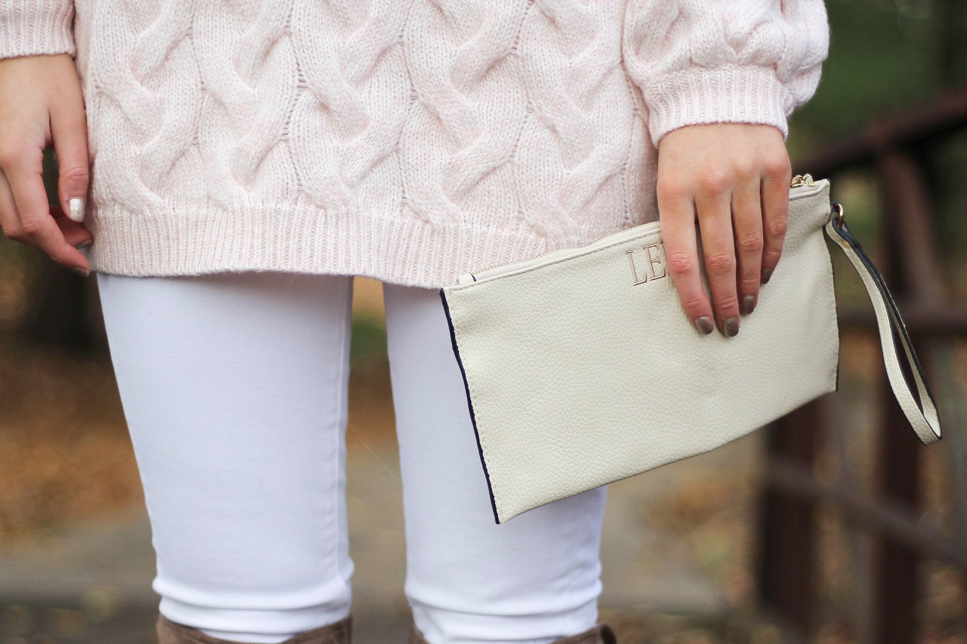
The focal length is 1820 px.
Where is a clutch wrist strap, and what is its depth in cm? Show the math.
Position in the image: (889, 334)
Endpoints: (837, 203), (934, 440)
Size in pixels = √((934 − 837)² + (440 − 203)²) = 256 px
Real size ≈ 16.9 cm
Distance from the camera = focal length × real size ÷ size in pixels = 1820 × 16.9 ÷ 256 = 120.1 cm
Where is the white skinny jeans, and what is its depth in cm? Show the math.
Position in the image: (288, 469)
Endpoints: (104, 315), (585, 628)
Size in pixels = √((585 − 104)² + (628 − 315)²) = 574 px
Real size ≈ 36.9 cm
Distance from the camera = focal length × real size ÷ size in pixels = 1820 × 36.9 ÷ 574 = 117.0 cm
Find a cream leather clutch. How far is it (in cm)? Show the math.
Position in the image: (643, 361)
Endpoints: (467, 394), (894, 311)
Size in pixels = √((894 − 467)² + (394 − 311)²) = 435 px
Real size ≈ 26.7 cm
Distance from the camera = focal length × real size ÷ size in pixels = 1820 × 26.7 ÷ 435 = 111.7 cm
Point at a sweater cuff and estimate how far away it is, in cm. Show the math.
Position in the image: (715, 98)
Endpoints: (646, 102), (789, 93)
Size in pixels = √((789 − 646)² + (102 − 93)²) = 143 px
Real size ≈ 8.6 cm
Distance from the camera = focal length × real size ÷ size in pixels = 1820 × 8.6 ÷ 143 = 109.5 cm
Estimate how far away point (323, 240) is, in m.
1.109
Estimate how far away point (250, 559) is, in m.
1.172
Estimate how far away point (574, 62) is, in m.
1.112
